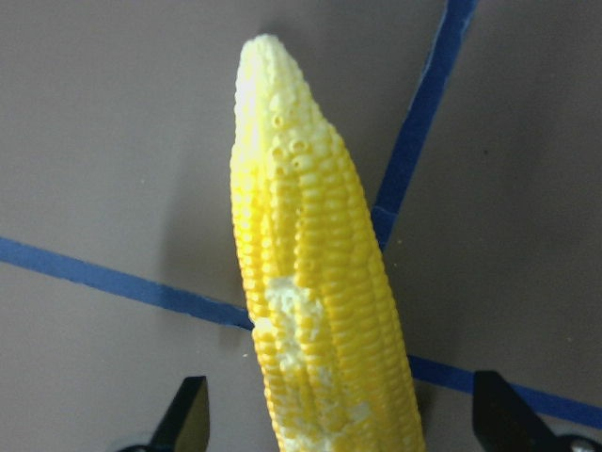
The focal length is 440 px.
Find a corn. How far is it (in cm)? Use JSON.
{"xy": [314, 310], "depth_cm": 13.1}
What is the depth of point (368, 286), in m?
0.134
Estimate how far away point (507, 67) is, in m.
0.157
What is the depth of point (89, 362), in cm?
18.6
